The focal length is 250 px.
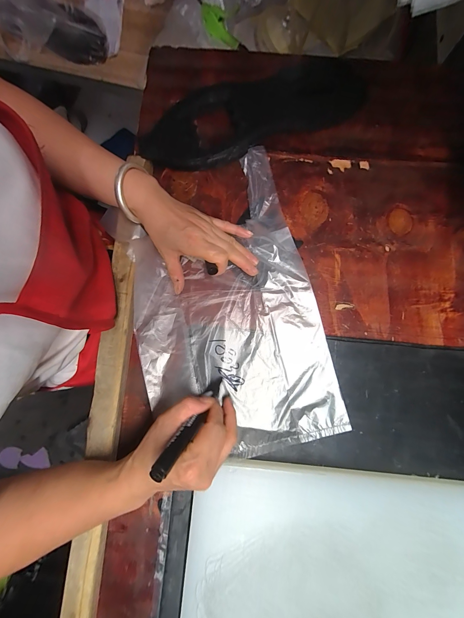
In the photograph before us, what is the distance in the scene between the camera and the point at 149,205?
0.307m

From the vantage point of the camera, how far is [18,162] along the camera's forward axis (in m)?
0.202

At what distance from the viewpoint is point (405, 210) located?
361 mm

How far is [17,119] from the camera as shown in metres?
0.200

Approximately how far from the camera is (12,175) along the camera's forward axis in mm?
200

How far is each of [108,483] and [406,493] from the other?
0.326m

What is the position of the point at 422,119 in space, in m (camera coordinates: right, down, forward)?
(0.286, -0.284, 0.378)

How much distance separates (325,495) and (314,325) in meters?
0.198

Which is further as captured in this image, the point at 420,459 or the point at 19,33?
the point at 19,33

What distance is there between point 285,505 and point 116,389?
0.785 ft

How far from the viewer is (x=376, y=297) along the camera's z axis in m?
0.344

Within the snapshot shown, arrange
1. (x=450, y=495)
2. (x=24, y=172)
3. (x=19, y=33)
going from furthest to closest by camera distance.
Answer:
(x=19, y=33) → (x=450, y=495) → (x=24, y=172)

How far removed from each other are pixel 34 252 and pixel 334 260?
0.339m

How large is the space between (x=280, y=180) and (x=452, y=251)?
262mm

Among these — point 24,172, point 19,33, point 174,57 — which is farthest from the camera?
point 19,33

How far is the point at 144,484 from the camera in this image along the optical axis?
0.239m

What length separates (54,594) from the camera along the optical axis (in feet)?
2.482

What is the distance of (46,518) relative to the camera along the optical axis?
23.9cm

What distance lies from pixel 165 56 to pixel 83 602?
73.1 cm

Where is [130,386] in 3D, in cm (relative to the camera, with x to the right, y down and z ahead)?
(-13.2, 10.1, 32.9)

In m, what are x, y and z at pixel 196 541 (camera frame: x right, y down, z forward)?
(-0.040, 0.258, 0.279)

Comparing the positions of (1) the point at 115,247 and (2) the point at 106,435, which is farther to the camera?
(1) the point at 115,247

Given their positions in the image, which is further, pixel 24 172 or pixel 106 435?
pixel 106 435
